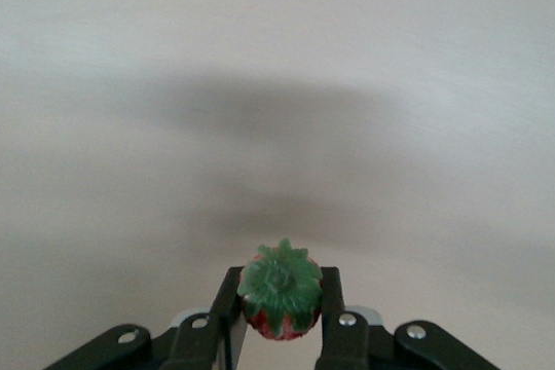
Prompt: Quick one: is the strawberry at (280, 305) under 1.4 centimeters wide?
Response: no

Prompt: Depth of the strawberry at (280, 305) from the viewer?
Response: 13.0 centimeters

